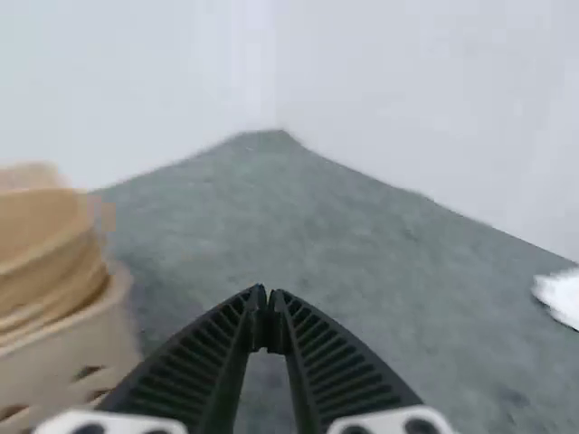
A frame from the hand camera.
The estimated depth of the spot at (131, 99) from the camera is 47.5 centimetres.
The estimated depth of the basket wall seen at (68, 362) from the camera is 15.3 centimetres.
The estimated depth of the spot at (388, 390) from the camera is 8.6 centimetres.
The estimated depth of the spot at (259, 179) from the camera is 50.7 centimetres.
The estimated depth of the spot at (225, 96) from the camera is 55.9 centimetres.
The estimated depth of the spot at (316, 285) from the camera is 36.2 centimetres.
